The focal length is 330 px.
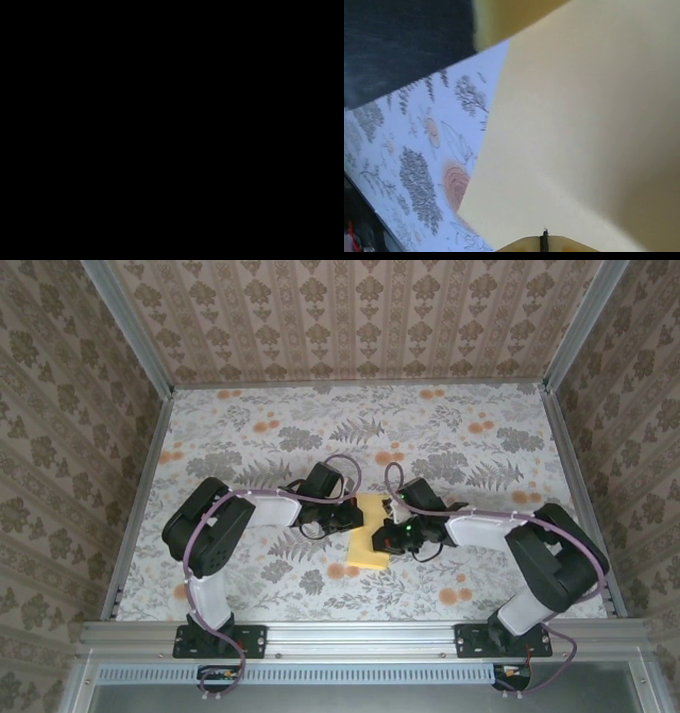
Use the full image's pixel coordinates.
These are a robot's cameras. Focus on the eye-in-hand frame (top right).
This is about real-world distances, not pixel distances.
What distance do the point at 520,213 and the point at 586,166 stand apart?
0.05m

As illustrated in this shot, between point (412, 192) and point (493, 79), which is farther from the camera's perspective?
point (412, 192)

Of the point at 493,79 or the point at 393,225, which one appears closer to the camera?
the point at 493,79

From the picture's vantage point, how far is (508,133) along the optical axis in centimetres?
13.5

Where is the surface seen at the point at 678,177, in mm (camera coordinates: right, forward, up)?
(44, 83, -14)

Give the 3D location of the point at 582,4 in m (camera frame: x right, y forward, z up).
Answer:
(0.020, 0.092, 0.034)

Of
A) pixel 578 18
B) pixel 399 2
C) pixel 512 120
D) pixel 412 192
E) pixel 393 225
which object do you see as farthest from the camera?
pixel 393 225

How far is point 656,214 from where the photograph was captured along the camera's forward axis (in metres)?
0.09

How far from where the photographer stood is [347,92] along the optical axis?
0.07m

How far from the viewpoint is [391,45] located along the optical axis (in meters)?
0.07

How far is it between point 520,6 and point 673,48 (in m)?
0.04

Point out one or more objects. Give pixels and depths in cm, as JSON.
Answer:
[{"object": "paper", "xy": [648, 111], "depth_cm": 8.5}]

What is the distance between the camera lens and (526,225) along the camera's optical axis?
143mm

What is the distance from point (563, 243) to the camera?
0.271 ft

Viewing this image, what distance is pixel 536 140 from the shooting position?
123mm

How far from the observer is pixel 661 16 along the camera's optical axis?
76 millimetres

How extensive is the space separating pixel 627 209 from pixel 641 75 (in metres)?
0.04

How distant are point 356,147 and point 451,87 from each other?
0.21 m
